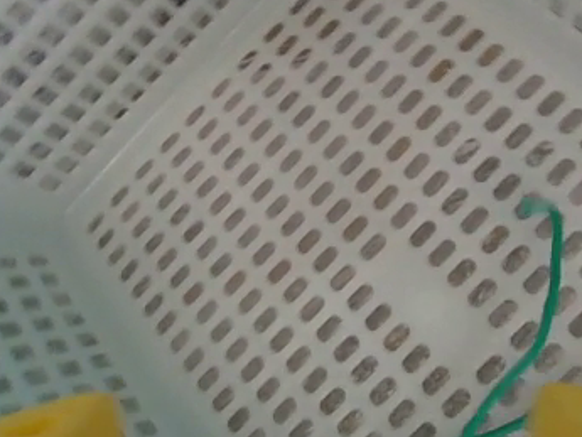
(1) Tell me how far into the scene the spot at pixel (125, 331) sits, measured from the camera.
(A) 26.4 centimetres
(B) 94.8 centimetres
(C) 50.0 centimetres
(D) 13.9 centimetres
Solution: A
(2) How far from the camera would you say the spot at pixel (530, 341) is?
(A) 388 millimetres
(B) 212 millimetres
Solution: B
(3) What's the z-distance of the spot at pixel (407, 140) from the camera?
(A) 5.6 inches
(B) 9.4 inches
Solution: B
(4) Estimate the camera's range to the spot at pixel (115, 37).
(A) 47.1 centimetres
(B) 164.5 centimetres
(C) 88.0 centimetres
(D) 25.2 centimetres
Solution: D
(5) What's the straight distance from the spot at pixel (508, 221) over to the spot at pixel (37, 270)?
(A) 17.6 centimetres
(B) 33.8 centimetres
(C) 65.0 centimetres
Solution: A
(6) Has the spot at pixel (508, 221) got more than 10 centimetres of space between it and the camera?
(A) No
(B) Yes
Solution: B
